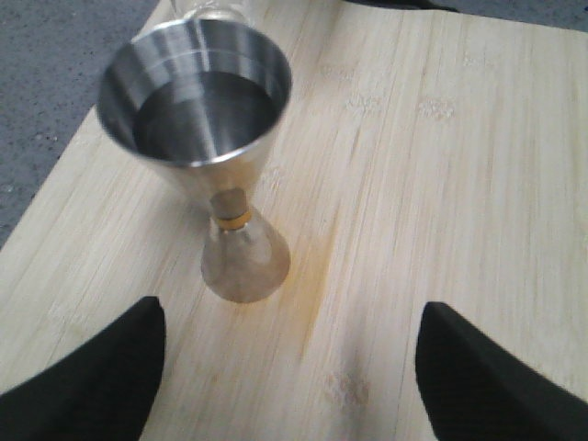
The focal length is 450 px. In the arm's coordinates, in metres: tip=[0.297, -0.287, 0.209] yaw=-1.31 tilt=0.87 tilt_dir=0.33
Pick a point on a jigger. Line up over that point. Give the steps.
Jigger: pixel (207, 139)
Where the gripper would land: (301, 377)
Gap right in the image ≈ -0.025 m
Gap up in the image ≈ 0.050 m
Image right, in the arm's axes = (cos(yaw), sin(yaw)) = (cos(-1.31), sin(-1.31)) = (0.258, -0.966)
Image up, in the arm's axes = (-sin(yaw), cos(yaw)) = (0.966, 0.258)
Move = gap right × image right + gap up × image up = -0.025 × (0.258, -0.966) + 0.050 × (0.966, 0.258) = (0.042, 0.037) m
Target = tip + move = (0.297, -0.287) + (0.042, 0.037) = (0.339, -0.250) m
Distance to move = √(0.042² + 0.037²) = 0.056 m
Already lined up (within 0.02 m)? 0.056 ≥ 0.02, so no
